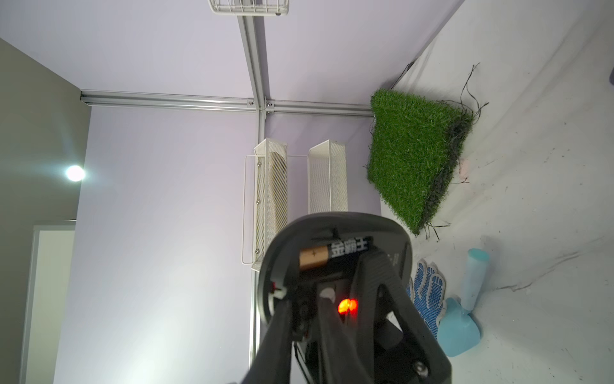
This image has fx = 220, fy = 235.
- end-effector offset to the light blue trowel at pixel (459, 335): Right by 0.262 m, down by 0.282 m and forward by 0.161 m.
